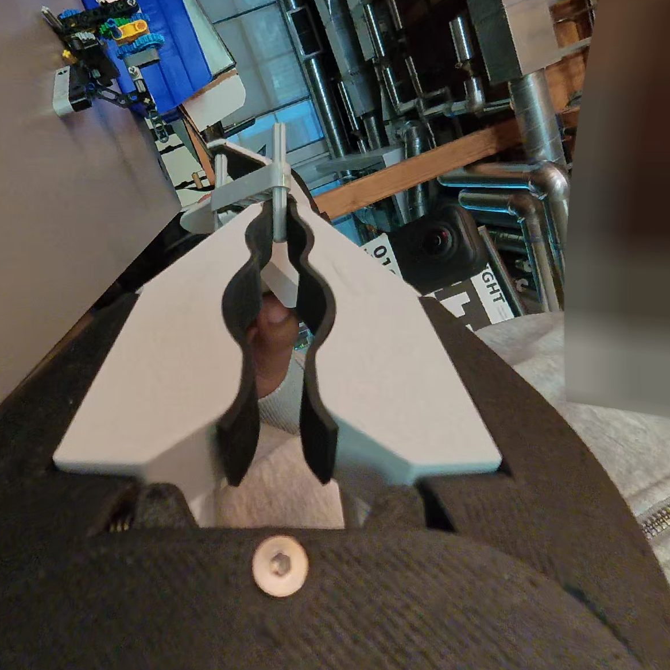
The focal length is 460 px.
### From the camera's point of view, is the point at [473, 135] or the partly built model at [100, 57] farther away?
point at [473, 135]

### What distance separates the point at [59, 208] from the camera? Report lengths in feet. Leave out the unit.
0.5

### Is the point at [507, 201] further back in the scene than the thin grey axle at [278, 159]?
yes

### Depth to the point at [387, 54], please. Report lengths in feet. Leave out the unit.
14.1

